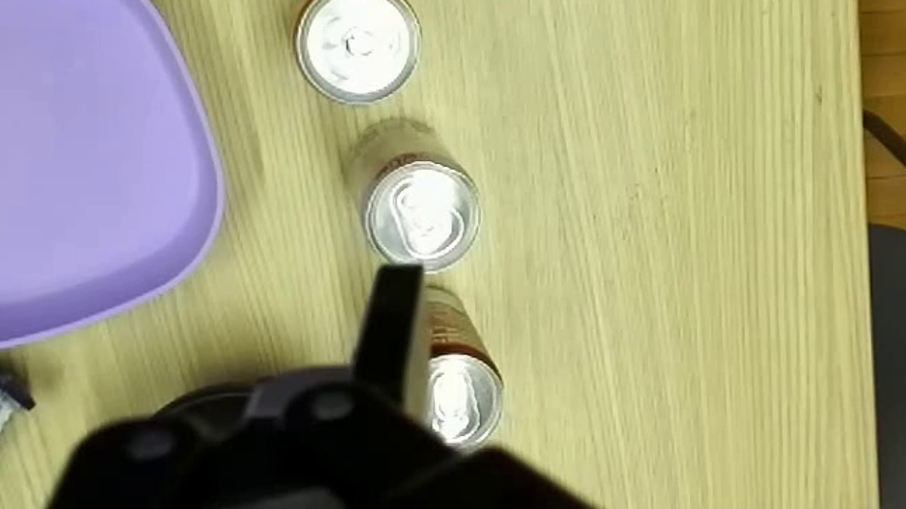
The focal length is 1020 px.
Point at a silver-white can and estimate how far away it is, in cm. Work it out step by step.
Position in the image: (355, 21)
Opposite edges: (295, 41), (418, 41)
Apparent size = 418 − 295 = 123 px
Actual size ≈ 5.4 cm
Distance = focal length × actual size ÷ apparent size = 1020 × 5.4 ÷ 123 = 44.8 cm
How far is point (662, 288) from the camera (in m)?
0.624
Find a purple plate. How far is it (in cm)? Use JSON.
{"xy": [0, 143], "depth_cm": 51.9}
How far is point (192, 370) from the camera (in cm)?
57.0
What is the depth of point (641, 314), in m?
0.625
